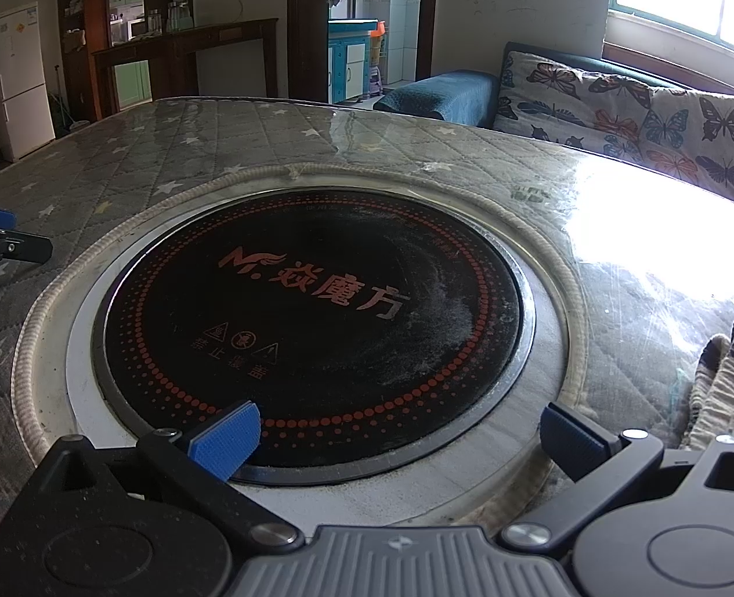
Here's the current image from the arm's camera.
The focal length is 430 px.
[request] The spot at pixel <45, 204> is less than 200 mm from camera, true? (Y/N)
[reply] N
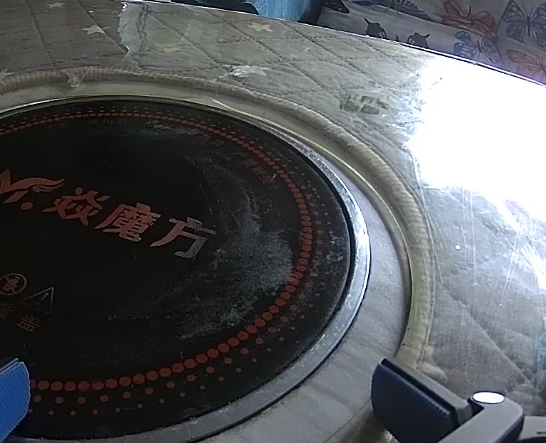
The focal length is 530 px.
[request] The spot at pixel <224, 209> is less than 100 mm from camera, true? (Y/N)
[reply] N
